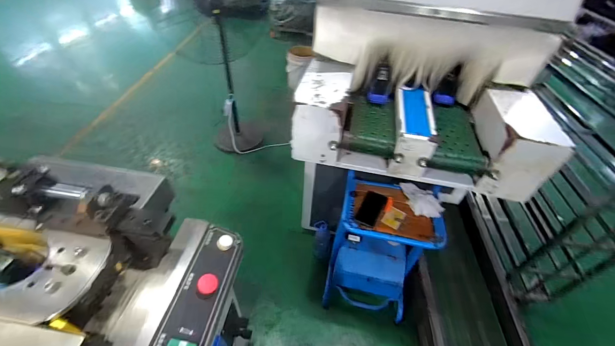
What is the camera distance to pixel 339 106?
775 millimetres

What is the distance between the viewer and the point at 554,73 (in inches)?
59.25

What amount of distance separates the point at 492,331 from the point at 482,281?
0.220m

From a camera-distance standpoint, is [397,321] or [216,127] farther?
[216,127]

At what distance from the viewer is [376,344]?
129.8 centimetres

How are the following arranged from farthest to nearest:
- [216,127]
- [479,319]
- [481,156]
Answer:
[216,127]
[479,319]
[481,156]

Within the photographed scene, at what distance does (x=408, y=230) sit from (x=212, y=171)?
1.449 m

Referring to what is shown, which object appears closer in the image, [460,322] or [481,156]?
[481,156]

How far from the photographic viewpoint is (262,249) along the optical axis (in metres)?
1.745

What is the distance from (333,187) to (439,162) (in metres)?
0.673

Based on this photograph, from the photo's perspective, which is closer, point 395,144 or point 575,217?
point 395,144

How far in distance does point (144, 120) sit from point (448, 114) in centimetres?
231.4

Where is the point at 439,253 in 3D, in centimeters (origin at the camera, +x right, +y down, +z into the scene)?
(67.4, 41.2, 141.4)

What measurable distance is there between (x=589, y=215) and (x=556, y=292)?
0.500m

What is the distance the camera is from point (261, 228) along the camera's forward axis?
1.790m

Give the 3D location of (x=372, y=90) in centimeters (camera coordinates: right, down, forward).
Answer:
(22.4, -28.2, 94.6)

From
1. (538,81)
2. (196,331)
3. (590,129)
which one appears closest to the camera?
(196,331)

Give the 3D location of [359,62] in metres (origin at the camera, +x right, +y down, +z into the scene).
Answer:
(0.173, -0.366, 0.913)

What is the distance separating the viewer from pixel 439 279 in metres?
1.360

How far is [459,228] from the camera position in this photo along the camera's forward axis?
1.505 meters

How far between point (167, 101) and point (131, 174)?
1.869 meters

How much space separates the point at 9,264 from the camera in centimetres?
49.6

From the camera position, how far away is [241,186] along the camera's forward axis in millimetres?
1930
